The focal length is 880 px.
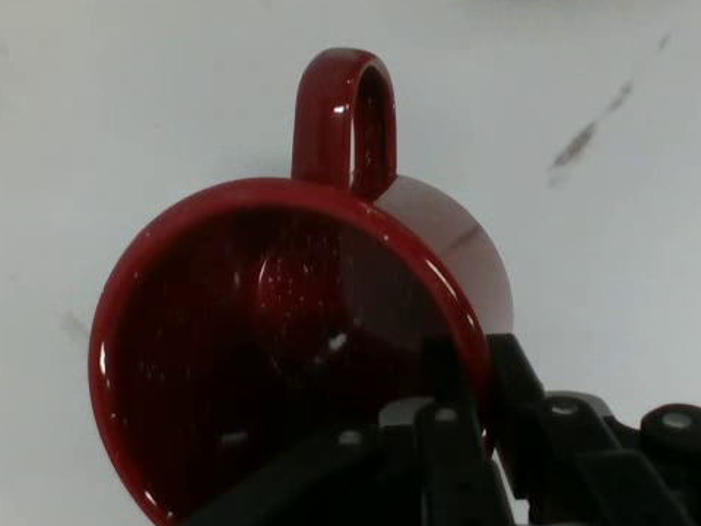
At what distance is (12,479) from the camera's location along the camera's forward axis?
38.9 centimetres

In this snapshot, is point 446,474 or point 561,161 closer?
point 446,474

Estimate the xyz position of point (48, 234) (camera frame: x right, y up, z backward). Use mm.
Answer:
(-136, 13, -398)

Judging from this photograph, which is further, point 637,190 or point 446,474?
point 637,190

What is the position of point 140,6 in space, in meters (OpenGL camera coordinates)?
(-0.094, 0.115, -0.398)

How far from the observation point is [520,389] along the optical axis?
16.6 centimetres

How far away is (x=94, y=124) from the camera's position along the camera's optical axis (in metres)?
0.399

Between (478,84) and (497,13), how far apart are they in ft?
0.096

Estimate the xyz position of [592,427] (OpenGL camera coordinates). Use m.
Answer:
(0.039, -0.027, -0.145)

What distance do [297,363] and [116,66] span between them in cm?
20.4

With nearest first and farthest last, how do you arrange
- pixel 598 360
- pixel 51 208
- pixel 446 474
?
pixel 446 474 → pixel 598 360 → pixel 51 208

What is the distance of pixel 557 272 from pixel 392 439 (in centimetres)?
21.2

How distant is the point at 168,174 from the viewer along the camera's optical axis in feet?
1.271

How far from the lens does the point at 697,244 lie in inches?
13.33

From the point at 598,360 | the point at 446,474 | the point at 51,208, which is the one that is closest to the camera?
the point at 446,474

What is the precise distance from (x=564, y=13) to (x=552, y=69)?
0.073ft

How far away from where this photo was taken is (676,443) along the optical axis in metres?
0.141

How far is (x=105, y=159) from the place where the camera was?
0.396 meters

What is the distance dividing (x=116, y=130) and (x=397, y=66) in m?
0.130

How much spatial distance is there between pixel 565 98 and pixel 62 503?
0.272 metres

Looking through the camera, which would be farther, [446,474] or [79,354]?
[79,354]

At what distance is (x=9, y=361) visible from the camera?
0.396 metres

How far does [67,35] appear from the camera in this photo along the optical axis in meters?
0.405
